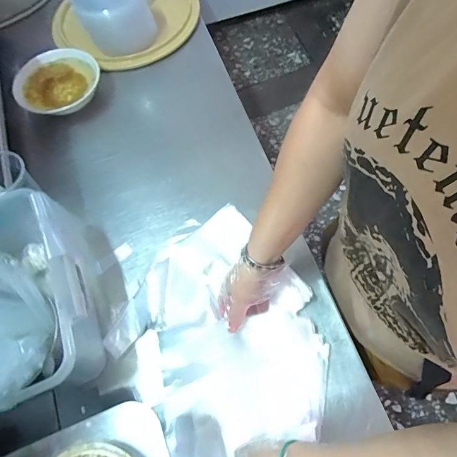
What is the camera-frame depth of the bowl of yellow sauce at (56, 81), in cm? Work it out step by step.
Edge pixels: (13, 81), (99, 81)
Actual span across the view ≈ 18.2 cm
Apparent span = 99 - 13 = 86 px
Focal length ≈ 350 px
Depth = focal length · actual span / apparent span = 350 · 18.2 / 86 = 74.1 cm
